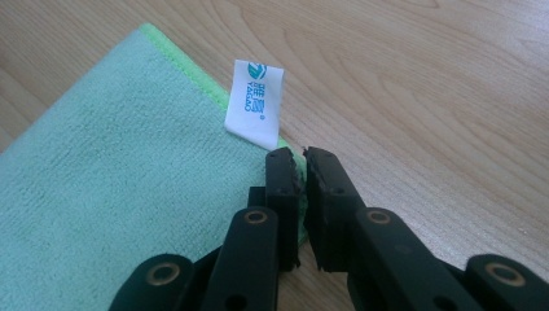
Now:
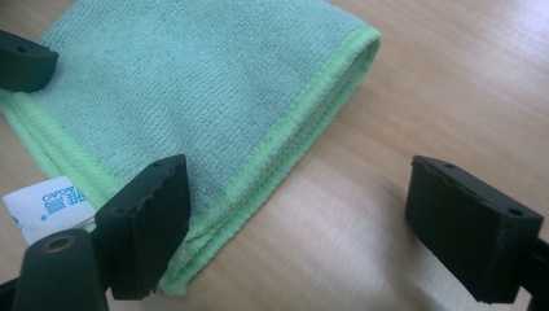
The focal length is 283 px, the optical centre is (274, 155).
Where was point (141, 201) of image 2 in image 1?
on the gripper
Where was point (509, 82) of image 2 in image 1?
[444, 213]
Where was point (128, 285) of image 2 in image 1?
on the gripper
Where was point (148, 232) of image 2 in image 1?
on the gripper
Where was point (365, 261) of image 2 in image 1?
out of view
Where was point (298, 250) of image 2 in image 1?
out of view
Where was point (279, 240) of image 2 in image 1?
out of view
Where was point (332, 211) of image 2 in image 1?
out of view
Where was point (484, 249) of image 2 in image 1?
on the gripper
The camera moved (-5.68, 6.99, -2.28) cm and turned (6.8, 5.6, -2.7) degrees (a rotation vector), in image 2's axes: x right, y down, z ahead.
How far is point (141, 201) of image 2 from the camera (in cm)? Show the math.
Match in image 1: it moves with the camera, so can't triangulate
Estimated depth ≈ 6.3 cm
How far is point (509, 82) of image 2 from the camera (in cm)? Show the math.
Match in image 1: (444, 213)
Lens distortion: small
Corrected for the turn = (444, 213) rotated by (-6.8, -5.6, 2.7) degrees = (410, 252)
Parallax in y = 252 − 82 = 170 px
Pixels from centre = 252 − 155 = 97 px
Depth = (focal length × move down − pixels from centre × move ahead) / parallax = (283 × 6.99 − 97 × (-2.28)) / 170 = (1978.17 − (-221.16)) / 170 = 2199.33 / 170 = 12.9 cm
